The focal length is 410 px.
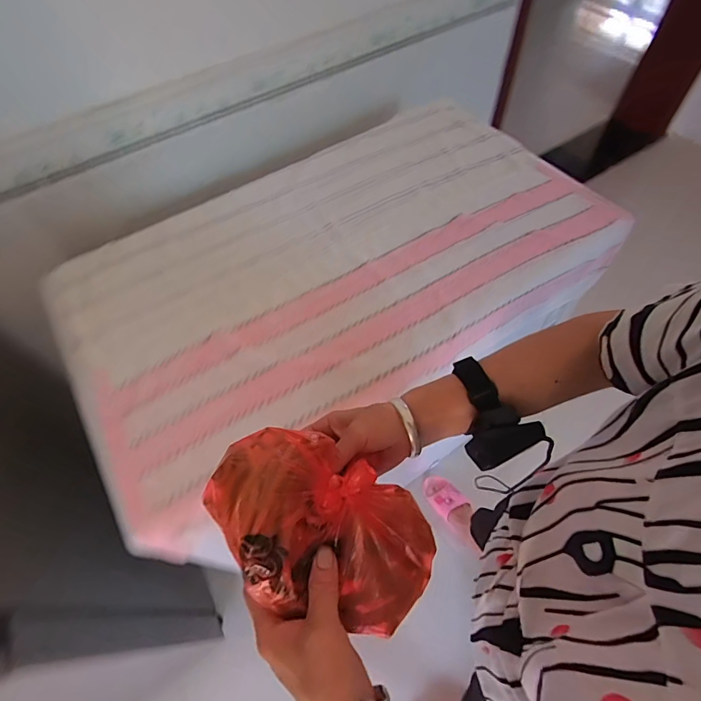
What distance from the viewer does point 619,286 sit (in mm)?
1633

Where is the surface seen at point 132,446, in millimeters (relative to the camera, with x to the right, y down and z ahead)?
(-290, 128, 544)

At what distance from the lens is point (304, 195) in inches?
31.27

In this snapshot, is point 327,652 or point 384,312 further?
point 384,312

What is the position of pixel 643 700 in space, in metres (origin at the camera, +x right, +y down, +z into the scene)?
(0.153, 0.183, 0.214)

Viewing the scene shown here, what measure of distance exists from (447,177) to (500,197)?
11.2 cm

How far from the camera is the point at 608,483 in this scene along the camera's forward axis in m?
0.283

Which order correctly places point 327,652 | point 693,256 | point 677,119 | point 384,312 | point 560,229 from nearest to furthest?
1. point 327,652
2. point 384,312
3. point 560,229
4. point 693,256
5. point 677,119

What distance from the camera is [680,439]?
0.254 metres

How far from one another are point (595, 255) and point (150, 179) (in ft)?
2.871

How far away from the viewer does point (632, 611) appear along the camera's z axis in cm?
24.7

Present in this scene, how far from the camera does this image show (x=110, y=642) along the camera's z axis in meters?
0.752

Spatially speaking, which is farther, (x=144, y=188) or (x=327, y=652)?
(x=144, y=188)

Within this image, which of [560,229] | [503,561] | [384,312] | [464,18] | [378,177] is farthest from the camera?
[464,18]

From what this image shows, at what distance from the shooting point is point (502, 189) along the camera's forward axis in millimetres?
754

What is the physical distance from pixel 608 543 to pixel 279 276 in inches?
22.10

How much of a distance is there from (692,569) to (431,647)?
115.9 cm

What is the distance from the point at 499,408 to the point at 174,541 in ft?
1.385

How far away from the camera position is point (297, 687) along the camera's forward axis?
280mm

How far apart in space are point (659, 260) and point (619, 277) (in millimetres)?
137

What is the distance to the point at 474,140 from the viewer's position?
0.828 meters

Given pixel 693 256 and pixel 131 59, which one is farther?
pixel 693 256

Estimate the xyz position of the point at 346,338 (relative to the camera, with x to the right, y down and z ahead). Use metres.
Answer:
(-0.006, -0.018, 0.607)
